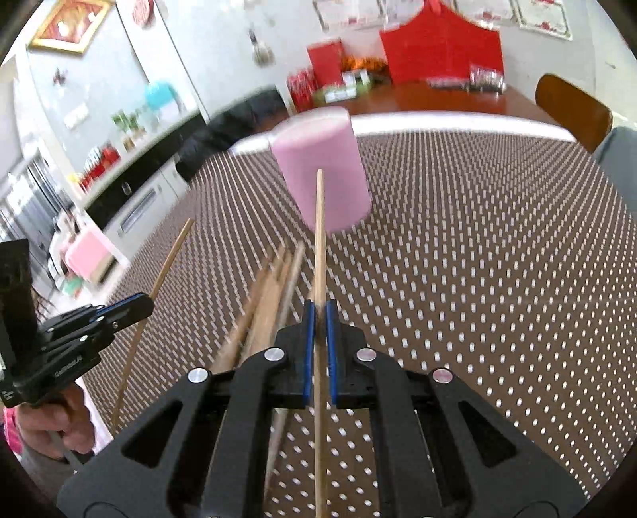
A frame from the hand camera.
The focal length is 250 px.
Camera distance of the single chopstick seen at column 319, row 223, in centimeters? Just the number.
15.4
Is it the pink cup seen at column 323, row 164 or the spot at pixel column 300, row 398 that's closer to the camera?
spot at pixel column 300, row 398
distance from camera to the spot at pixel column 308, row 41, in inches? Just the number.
30.5
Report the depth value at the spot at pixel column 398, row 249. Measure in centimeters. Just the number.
21.3
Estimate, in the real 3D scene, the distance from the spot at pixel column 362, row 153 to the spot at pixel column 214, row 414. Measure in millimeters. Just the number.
369
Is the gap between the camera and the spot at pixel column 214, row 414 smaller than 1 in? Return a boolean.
false
